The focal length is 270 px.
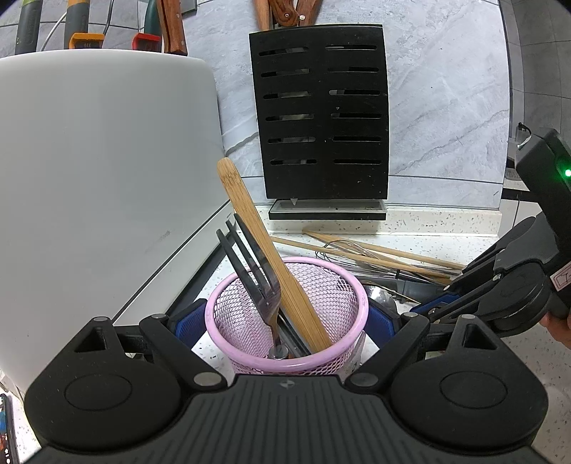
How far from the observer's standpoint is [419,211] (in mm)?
360

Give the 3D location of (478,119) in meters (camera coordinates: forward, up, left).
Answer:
(0.282, 0.175, -0.283)

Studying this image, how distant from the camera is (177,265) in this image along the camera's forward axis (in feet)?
0.880

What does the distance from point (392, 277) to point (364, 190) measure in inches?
4.63

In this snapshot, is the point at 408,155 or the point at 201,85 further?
the point at 408,155

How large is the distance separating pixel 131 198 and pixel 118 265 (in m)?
0.057

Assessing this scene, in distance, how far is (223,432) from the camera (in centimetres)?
4.3

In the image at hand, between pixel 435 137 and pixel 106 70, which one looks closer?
pixel 106 70

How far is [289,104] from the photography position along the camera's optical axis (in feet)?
0.957

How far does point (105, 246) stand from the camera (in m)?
0.167

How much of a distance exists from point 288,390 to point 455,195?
1.330ft

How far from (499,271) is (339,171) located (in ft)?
0.745

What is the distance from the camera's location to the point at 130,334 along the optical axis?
0.279 feet

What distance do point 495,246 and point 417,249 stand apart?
0.544 feet

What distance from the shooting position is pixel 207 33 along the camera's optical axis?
11.75 inches

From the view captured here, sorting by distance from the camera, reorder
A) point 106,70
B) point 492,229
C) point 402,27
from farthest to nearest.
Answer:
point 492,229, point 402,27, point 106,70

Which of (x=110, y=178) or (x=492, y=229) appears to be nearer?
(x=110, y=178)

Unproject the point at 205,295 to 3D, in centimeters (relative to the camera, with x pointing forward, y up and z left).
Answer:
(29.8, -6.7, 9.4)

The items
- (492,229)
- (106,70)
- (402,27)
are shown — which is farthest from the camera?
(492,229)

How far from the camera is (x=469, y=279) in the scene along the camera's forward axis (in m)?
0.179

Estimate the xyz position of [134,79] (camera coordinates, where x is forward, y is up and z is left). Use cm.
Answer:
(17.4, 14.0, 13.4)

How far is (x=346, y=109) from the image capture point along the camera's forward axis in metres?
0.281

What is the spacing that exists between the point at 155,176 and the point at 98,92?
10.1cm
